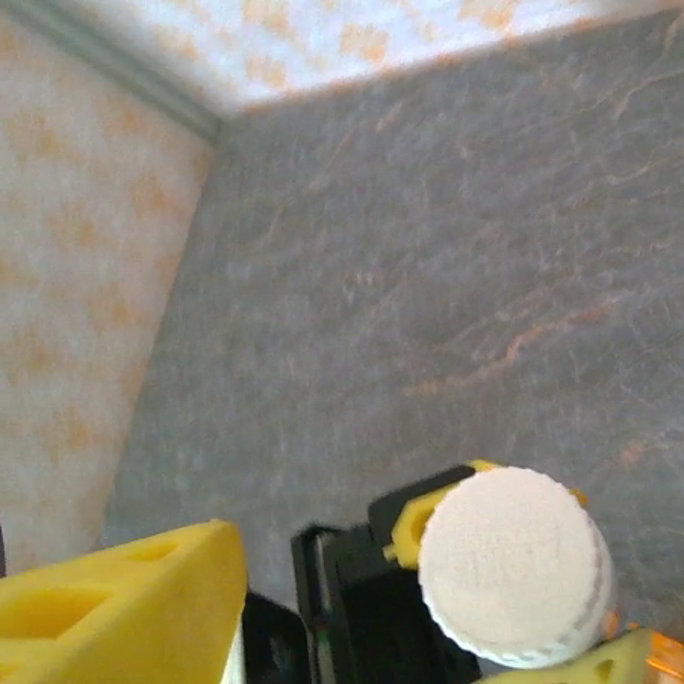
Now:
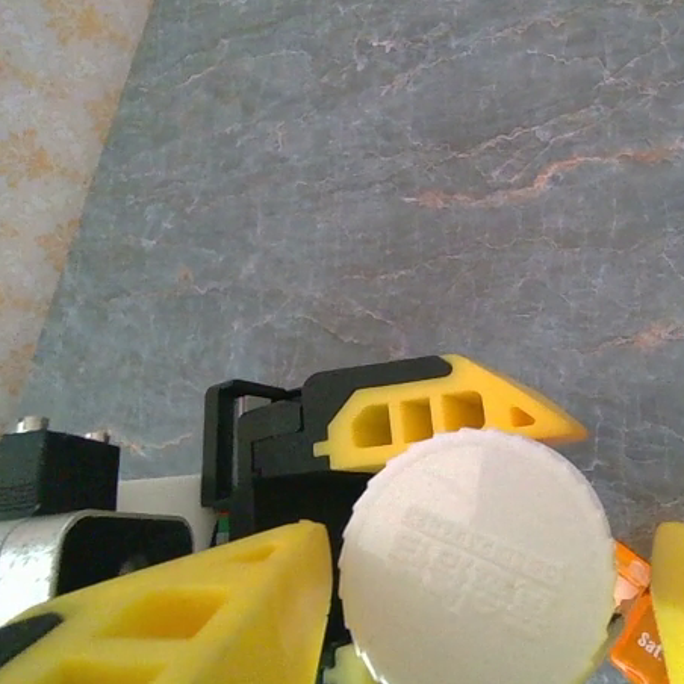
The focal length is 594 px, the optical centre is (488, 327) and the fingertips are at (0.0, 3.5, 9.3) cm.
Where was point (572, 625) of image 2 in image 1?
[576, 555]
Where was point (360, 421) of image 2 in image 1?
[415, 524]
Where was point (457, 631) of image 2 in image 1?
[506, 594]
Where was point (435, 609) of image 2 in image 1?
[488, 589]
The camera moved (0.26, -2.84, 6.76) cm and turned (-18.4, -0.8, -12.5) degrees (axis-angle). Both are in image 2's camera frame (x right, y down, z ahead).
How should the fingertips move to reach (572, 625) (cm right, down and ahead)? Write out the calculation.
In image 1: (576, 555)
Lens distortion: small
With the camera's turn undone = (576, 555) rotated by (18.4, 0.8, 12.5) degrees = (550, 369)
Disparity in y = 369 - 625 = -256 px
Pixels from centre = 369 - 327 = 42 px
Depth = (focal length * move down - pixels from centre * move ahead) / disparity = (594 * (-2.84) - 42 * 6.76) / (-256) = (-1686.96 - 283.92) / (-256) = -1970.88 / (-256) = 7.7 cm
Right of the camera = (x - centre x) * depth / focal length = (572 - 488) * 7.7 / 594 = 1.1 cm
Down from the camera = (y - centre y) * depth / focal length = (625 - 327) * 7.7 / 594 = 3.9 cm
Offset = (right, down, depth) - fingertips = (1.1, 3.9, 7.7) - (0.0, 3.5, 9.3) = (1.1, 0.4, -1.6) cm
Between the fingers? yes
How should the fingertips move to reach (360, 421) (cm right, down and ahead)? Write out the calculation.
In image 1: (415, 524)
Lens distortion: small
With the camera's turn undone = (415, 524) rotated by (18.4, 0.8, 12.5) degrees = (408, 309)
Disparity in y = 309 - 421 = -112 px
Pixels from centre = 309 - 327 = -18 px
Depth = (focal length * move down - pixels from centre * move ahead) / disparity = (594 * (-2.84) - (-18) * 6.76) / (-112) = (-1686.96 - (-121.68)) / (-112) = -1565.28 / (-112) = 14.0 cm
Right of the camera = (x - centre x) * depth / focal length = (360 - 488) * 14.0 / 594 = -3.0 cm
Down from the camera = (y - centre y) * depth / focal length = (421 - 327) * 14.0 / 594 = 2.2 cm
Offset = (right, down, depth) - fingertips = (-3.0, 2.2, 14.0) - (0.0, 3.5, 9.3) = (-3.0, -1.3, 4.7) cm
Between the fingers? no
